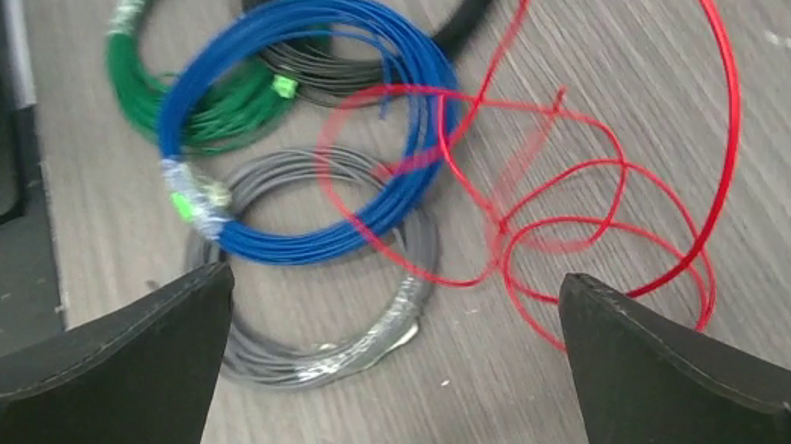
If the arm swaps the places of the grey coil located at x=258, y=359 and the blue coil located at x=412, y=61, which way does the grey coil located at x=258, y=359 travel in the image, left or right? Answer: Right
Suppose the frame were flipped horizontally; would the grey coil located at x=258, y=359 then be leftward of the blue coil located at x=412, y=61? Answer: No
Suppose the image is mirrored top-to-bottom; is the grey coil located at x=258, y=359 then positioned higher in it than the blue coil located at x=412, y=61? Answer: Yes
